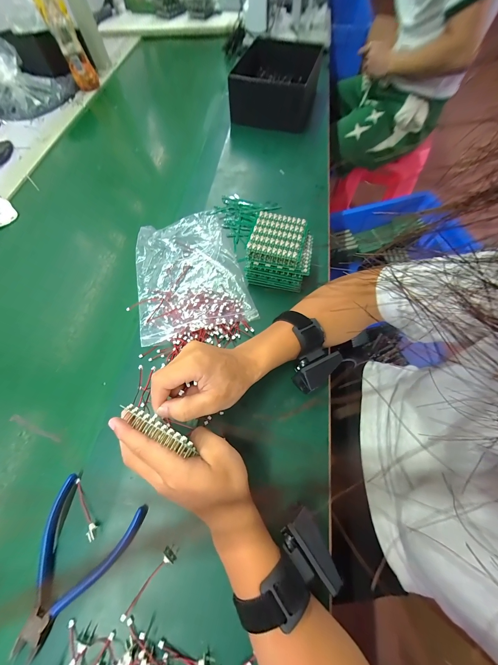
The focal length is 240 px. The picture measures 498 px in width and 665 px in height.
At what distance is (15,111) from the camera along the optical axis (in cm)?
67.8

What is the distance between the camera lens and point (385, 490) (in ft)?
1.292

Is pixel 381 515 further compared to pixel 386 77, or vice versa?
pixel 386 77

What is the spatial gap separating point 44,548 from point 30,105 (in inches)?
41.29

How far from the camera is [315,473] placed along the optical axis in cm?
28.4

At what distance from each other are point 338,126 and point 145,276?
3.528 ft

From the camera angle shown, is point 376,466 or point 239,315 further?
point 376,466

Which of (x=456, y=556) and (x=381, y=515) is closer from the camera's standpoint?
(x=456, y=556)

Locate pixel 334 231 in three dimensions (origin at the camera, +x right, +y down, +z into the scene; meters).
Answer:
(0.302, -0.357, 0.836)

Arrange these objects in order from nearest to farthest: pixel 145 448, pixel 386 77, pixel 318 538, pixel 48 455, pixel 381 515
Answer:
pixel 145 448 < pixel 318 538 < pixel 48 455 < pixel 381 515 < pixel 386 77

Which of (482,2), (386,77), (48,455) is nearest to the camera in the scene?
(48,455)

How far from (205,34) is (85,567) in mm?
1557

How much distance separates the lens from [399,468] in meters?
0.390

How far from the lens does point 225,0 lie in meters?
0.804

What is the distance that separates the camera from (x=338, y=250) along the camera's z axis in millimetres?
818

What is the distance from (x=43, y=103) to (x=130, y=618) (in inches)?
44.78

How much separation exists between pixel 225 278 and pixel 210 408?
9.40 inches

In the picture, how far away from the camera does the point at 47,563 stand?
0.246 meters

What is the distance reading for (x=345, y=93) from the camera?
1.082 metres

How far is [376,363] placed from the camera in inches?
20.28

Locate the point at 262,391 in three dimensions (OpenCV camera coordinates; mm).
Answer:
(18, 80, 322)

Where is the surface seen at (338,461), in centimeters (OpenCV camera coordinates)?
(21.4, 31.0, 56.7)

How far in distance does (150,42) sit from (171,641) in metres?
1.788
